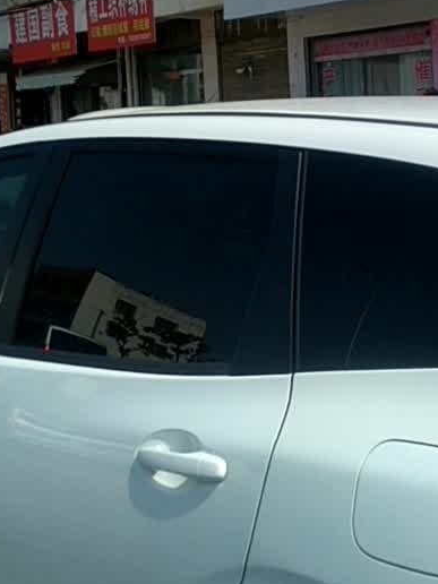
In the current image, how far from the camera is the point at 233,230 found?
2.18 metres

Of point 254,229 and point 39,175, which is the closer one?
point 254,229

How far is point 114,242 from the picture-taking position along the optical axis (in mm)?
2461

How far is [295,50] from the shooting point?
16413mm

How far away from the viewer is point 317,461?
1.75 metres

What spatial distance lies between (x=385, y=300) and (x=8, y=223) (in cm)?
123

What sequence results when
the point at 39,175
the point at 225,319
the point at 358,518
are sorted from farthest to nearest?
the point at 39,175 → the point at 225,319 → the point at 358,518

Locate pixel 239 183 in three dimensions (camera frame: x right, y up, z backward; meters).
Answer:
(0.04, 0.21, -2.18)

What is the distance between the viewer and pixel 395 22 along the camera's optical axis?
14858mm

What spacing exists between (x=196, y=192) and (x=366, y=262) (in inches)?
20.5

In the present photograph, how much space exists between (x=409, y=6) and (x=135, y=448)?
1346cm

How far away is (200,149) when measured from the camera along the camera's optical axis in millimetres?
2286

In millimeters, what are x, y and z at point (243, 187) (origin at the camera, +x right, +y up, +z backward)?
(49, 207, -2170)

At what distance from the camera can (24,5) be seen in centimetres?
2226

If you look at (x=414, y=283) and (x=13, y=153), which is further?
(x=13, y=153)

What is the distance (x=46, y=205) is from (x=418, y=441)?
1.30m

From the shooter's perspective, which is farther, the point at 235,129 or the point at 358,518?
the point at 235,129

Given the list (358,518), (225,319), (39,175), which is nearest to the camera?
(358,518)

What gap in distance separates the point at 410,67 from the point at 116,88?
8632mm

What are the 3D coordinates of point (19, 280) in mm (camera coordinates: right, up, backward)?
(-463, 32, -2642)

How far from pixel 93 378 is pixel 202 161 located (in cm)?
49

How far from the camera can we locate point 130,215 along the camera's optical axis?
2.44 m

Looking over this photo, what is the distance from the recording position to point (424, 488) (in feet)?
5.17
